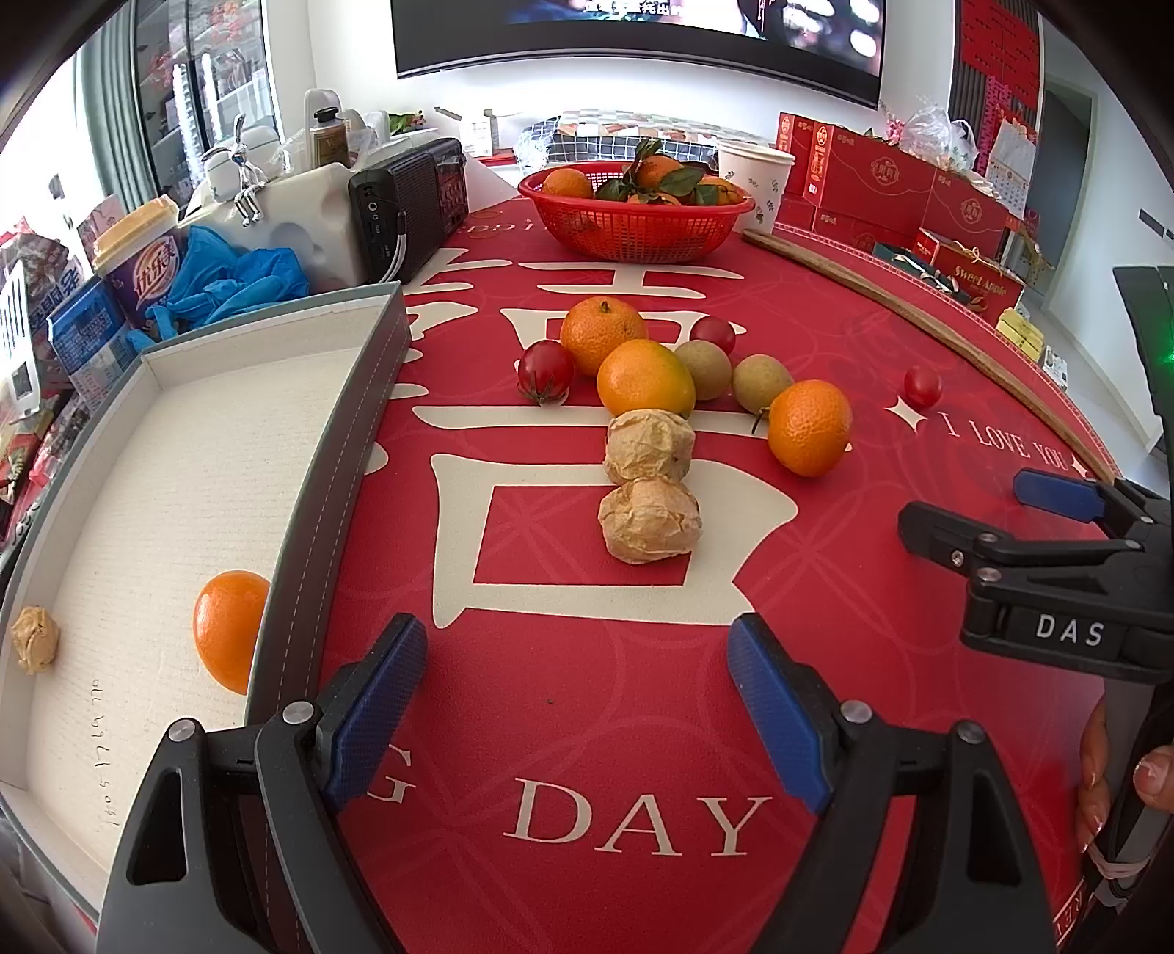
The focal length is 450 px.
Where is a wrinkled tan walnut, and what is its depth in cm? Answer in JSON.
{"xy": [650, 518], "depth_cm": 12.1}
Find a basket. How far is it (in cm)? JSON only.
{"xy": [601, 230], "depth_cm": 24.3}
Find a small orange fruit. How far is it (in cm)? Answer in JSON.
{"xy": [813, 412], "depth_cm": 13.4}
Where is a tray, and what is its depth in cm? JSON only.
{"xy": [226, 455], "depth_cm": 16.7}
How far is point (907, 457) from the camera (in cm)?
16.3
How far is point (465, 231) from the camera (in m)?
0.333
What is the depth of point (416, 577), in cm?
13.4
